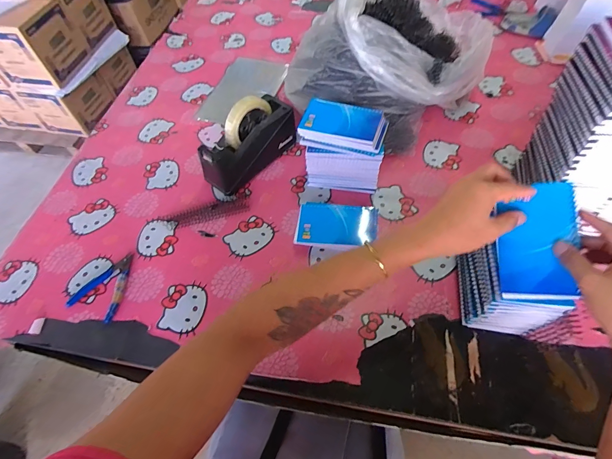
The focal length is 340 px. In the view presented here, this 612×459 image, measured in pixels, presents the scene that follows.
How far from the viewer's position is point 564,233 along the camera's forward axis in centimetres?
38.6

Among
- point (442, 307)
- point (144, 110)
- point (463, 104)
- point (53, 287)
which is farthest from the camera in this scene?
point (144, 110)

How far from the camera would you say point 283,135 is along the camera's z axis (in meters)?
0.694

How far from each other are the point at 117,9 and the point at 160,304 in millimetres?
2519

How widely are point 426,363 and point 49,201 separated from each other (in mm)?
785

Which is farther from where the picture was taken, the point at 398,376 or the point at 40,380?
the point at 40,380

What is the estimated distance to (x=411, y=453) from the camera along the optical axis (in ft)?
3.958

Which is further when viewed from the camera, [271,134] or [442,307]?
[271,134]

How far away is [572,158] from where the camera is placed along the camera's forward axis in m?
0.457

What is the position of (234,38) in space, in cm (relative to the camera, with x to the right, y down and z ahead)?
(-21.3, -57.0, 100.4)

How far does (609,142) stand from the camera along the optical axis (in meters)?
0.428

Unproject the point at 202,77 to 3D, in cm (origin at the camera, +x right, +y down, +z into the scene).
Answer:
(-28.4, -41.5, 92.0)

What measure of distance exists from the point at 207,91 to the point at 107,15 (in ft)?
5.890

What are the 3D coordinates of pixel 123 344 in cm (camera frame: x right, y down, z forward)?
(-28.3, 17.9, 52.2)

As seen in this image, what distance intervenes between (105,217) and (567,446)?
0.829 meters

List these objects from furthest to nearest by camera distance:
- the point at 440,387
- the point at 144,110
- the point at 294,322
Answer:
1. the point at 144,110
2. the point at 440,387
3. the point at 294,322

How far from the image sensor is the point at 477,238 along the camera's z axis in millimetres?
376

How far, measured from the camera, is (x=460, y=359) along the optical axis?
0.490 m

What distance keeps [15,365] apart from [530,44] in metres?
2.164

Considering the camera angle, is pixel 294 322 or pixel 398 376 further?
pixel 398 376

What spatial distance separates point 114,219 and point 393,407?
1.980 feet

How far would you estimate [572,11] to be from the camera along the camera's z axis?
31.54 inches

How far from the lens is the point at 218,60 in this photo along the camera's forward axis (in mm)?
955
